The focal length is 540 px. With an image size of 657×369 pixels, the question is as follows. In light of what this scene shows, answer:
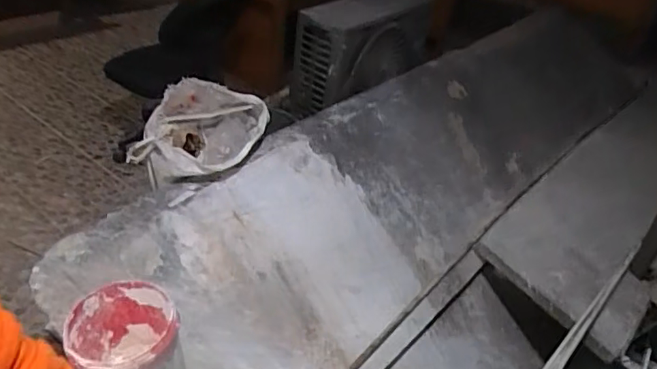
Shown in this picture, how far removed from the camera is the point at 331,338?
1583 mm

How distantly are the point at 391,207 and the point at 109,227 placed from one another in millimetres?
933

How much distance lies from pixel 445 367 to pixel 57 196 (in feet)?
5.153

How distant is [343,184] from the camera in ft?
5.810

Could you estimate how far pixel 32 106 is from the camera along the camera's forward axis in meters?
2.567

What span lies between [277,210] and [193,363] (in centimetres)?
56.0

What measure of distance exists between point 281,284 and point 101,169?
1.172 metres

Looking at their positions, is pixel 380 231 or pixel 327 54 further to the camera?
pixel 327 54

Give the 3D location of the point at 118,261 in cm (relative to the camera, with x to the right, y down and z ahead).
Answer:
(-49.3, 18.0, 128.3)

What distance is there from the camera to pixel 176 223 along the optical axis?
1.375 metres

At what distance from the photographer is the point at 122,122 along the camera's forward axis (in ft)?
8.879

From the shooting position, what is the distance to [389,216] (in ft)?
6.128

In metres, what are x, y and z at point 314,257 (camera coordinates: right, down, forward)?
(-0.041, 0.218, 1.623)

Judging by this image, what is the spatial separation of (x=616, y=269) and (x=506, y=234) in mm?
426

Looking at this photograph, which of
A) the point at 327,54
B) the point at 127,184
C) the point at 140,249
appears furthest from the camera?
the point at 127,184

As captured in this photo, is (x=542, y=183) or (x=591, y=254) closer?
(x=591, y=254)

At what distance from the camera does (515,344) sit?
2.185m

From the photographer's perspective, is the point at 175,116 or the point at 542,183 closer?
the point at 175,116

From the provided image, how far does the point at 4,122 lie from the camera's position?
2474 mm

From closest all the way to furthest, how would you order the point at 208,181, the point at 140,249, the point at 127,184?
1. the point at 140,249
2. the point at 208,181
3. the point at 127,184

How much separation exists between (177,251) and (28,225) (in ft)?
3.041

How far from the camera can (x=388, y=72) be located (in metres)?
2.702

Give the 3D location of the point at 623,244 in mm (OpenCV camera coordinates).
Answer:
(1162, 238, 2143)
